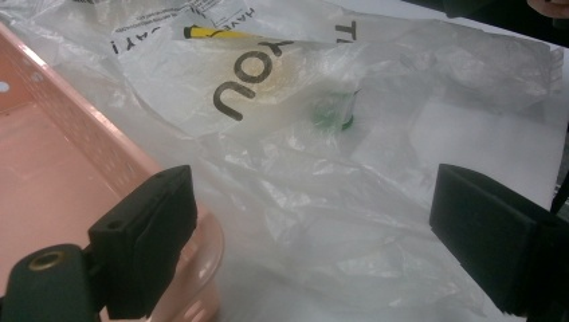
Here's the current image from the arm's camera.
**Question:** Distance from camera: which is greater, the spot at pixel [513, 224] or the pink perforated basket at [40, 126]?
**Answer:** pink perforated basket at [40, 126]

**Question:** Would you say the spot at pixel [427, 125] sits under 20 cm away from the camera?
**Answer:** No.

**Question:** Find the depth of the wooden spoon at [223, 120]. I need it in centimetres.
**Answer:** Not in the image.

